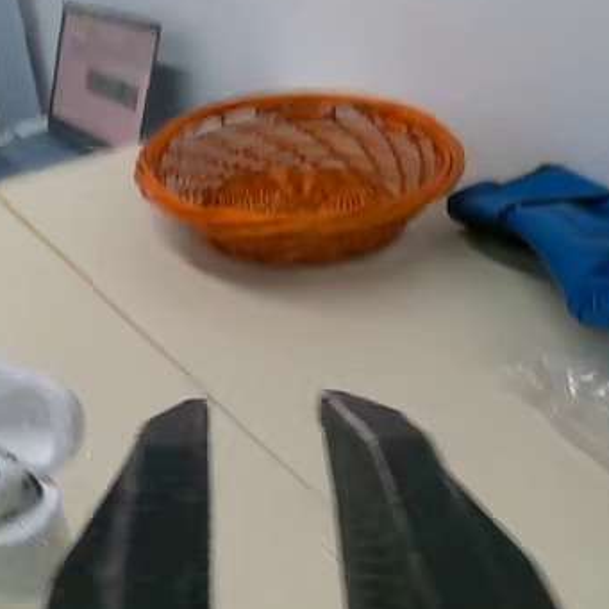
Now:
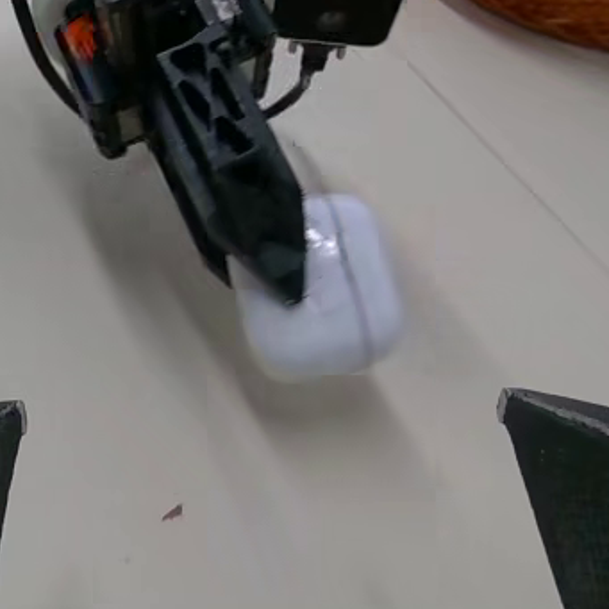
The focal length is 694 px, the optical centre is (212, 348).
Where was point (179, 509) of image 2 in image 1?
out of view
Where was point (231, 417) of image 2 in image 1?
out of view
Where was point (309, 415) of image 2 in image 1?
out of view
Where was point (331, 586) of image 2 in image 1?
out of view
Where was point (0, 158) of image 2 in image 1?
out of view
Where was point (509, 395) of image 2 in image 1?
on the gripper
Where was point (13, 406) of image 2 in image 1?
on the gripper
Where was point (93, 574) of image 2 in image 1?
out of view
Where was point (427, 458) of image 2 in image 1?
out of view
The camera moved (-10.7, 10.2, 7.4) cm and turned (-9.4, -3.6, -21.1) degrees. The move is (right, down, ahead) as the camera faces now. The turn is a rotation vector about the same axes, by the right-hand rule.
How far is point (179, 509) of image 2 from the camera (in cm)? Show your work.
Match in image 1: out of view, so can't triangulate
Depth ≈ 20.1 cm
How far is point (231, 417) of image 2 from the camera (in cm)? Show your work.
Match in image 1: out of view, so can't triangulate
Depth ≈ 22.6 cm
